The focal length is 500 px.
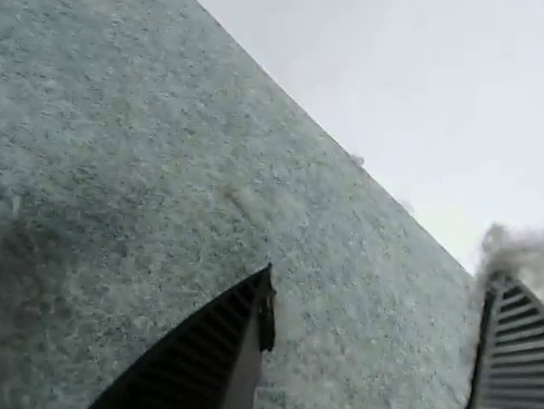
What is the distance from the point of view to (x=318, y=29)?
0.409 metres

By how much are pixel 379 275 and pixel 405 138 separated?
13.3 centimetres

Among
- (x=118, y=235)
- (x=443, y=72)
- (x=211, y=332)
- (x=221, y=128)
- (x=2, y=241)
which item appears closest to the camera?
(x=211, y=332)

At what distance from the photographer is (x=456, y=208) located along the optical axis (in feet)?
1.402

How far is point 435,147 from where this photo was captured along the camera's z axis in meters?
0.412

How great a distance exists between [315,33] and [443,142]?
138mm

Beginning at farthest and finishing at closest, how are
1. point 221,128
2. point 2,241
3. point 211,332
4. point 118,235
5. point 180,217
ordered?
point 221,128, point 180,217, point 118,235, point 2,241, point 211,332

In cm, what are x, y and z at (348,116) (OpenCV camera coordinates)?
(6.6, -7.6, 42.9)

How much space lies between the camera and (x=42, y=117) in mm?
251

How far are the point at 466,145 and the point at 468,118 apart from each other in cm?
2.2

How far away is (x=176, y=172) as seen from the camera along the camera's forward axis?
11.16 inches

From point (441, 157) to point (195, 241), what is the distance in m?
0.246

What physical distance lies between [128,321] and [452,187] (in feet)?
1.008

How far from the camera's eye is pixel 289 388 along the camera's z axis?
236 millimetres

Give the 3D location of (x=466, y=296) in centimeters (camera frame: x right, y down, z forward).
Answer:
(16.3, 7.8, 41.1)

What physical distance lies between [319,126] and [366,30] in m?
0.087

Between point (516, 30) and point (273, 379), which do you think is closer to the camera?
point (273, 379)

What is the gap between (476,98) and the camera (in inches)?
15.13

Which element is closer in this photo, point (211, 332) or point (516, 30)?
point (211, 332)

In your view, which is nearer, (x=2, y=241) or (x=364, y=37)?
(x=2, y=241)

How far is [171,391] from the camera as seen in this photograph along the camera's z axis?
0.295 feet

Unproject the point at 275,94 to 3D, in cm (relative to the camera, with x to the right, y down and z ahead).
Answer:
(0.3, -9.2, 42.2)

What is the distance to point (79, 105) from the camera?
271 millimetres
